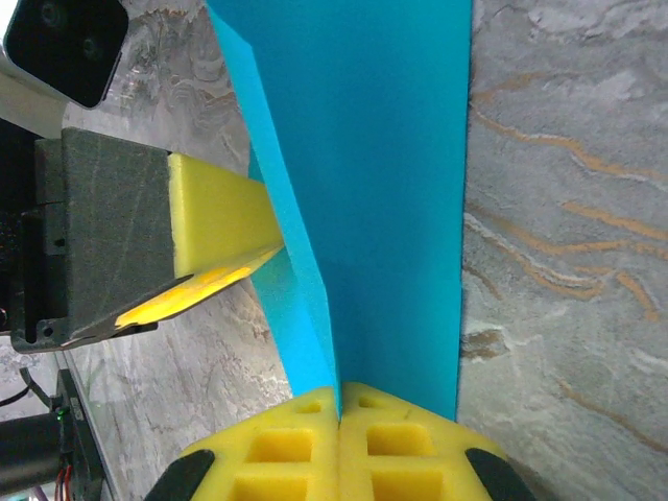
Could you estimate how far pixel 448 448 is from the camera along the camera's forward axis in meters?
0.06

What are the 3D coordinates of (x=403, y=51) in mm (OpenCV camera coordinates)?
(15, -45, 91)

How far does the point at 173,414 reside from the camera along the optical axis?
0.694 ft

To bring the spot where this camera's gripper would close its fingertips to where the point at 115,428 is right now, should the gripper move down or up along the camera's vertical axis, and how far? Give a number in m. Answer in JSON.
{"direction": "down", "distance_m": 0.096}

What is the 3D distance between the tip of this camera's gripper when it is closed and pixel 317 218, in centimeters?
4.3

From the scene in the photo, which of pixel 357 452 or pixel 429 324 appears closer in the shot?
pixel 357 452

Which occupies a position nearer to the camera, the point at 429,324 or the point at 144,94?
the point at 429,324

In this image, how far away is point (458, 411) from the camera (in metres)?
0.09

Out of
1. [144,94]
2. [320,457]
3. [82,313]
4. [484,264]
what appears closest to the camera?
[320,457]

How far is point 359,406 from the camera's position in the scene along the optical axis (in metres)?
0.08

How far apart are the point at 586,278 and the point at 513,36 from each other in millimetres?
50

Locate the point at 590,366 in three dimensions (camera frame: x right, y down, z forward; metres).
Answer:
(0.043, 0.020, 0.068)

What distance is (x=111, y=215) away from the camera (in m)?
0.11

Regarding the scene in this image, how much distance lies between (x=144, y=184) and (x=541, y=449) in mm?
112

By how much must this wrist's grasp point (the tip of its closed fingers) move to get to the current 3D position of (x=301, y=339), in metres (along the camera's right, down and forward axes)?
(-0.012, -0.008, 0.031)

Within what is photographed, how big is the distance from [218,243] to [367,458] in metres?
0.07

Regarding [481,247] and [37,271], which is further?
[37,271]

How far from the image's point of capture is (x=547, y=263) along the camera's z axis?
74mm

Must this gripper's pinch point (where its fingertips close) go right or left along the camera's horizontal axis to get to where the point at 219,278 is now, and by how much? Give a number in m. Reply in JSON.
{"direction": "left", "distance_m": 0.038}

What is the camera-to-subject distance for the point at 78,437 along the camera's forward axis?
0.36 m

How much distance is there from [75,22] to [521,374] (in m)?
0.17

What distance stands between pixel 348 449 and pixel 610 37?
0.265 feet

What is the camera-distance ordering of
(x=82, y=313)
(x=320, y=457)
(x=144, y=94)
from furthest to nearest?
1. (x=144, y=94)
2. (x=82, y=313)
3. (x=320, y=457)

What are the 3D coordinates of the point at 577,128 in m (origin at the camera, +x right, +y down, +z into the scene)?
(0.043, -0.022, 0.071)

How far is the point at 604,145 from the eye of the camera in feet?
0.22

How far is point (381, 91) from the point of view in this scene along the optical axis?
9.1 centimetres

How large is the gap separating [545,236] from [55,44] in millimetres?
161
